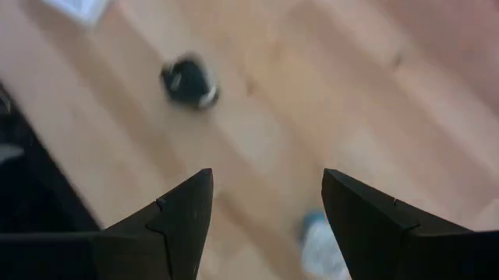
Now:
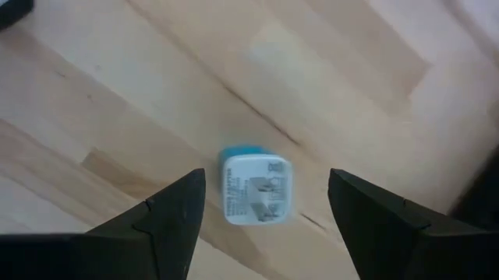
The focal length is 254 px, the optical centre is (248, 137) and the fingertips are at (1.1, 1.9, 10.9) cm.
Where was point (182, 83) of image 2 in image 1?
[290, 158]
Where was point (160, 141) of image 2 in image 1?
[265, 193]
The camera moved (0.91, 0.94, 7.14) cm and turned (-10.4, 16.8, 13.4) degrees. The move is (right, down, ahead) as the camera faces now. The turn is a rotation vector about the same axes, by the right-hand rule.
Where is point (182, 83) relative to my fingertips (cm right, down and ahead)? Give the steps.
In image 1: (290, 158)
Lens distortion: small
With the camera's turn undone = (290, 158) rotated by (10.4, -16.8, -13.4) degrees = (214, 110)
Shift in x = 214 − 182 = 32 px
Pixels from centre = 214 − 248 = -34 px
Depth = (focal length × move right − pixels from centre × move ahead) / shift = (254 × 0.91 − (-34) × 7.14) / 32 = (231.14 − (-242.76)) / 32 = 473.9 / 32 = 14.8 cm
Right of the camera = (x − centre x) × depth / focal length = (182 − 248) × 14.8 / 254 = -3.8 cm
Down from the camera = (y − centre y) × depth / focal length = (83 − 137) × 14.8 / 254 = -3.1 cm
Offset = (right, down, depth) − fingertips = (-3.8, -3.1, 14.8) − (1.1, 1.9, 10.9) = (-4.9, -5.0, 3.9) cm
Is that point where the fingertips would close? no
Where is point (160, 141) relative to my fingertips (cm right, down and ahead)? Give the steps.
In image 1: (265, 193)
Lens distortion: small
With the camera's turn undone = (265, 193) rotated by (10.4, -16.8, -13.4) degrees = (198, 150)
Shift in x = 198 − 160 = 38 px
Pixels from centre = 198 − 248 = -50 px
Depth = (focal length × move right − pixels from centre × move ahead) / shift = (254 × 0.91 − (-50) × 7.14) / 38 = (231.14 − (-357)) / 38 = 588.14 / 38 = 15.5 cm
Right of the camera = (x − centre x) × depth / focal length = (160 − 248) × 15.5 / 254 = -5.4 cm
Down from the camera = (y − centre y) × depth / focal length = (141 − 137) × 15.5 / 254 = 0.2 cm
Offset = (right, down, depth) − fingertips = (-5.4, 0.2, 15.5) − (1.1, 1.9, 10.9) = (-6.5, -1.7, 4.6) cm
Is that point where the fingertips would close? no
